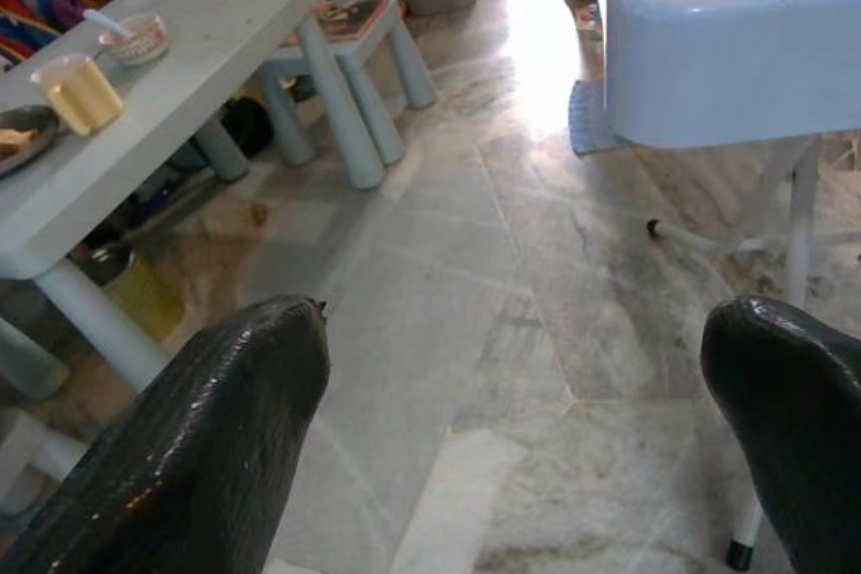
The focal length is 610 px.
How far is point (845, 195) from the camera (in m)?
1.110
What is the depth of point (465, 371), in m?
1.012
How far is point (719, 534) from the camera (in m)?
0.782
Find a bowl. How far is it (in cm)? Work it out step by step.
Location: (150, 42)
Edges: (105, 50), (166, 30)
Size in pixels = √((166 − 105)² + (50 − 30)²) = 64 px
Real size ≈ 10.0 cm
Depth = focal length × real size / size in pixels = 610 × 10.0 / 64 = 95.3 cm
